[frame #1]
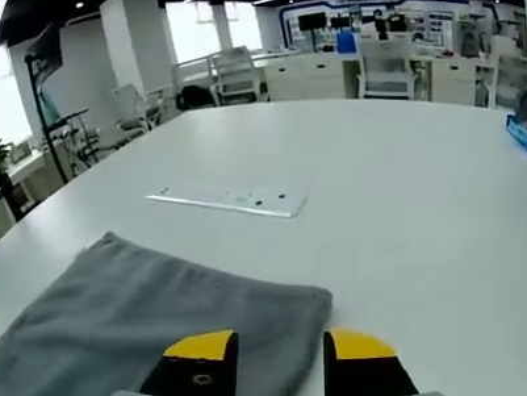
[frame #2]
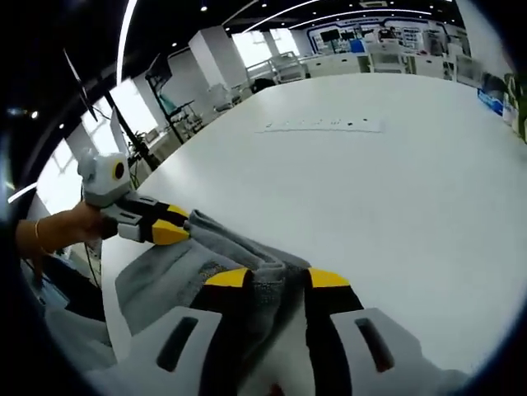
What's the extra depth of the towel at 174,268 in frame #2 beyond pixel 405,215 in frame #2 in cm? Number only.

3.4

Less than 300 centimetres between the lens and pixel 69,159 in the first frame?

yes

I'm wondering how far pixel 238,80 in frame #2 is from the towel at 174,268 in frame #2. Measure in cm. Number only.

465.8

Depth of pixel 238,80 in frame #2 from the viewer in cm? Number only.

371.9

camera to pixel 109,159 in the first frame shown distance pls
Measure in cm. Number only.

78.7

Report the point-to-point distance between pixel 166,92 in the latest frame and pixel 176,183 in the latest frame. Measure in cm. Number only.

485.7

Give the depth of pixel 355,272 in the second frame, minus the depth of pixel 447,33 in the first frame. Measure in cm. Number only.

-218.1

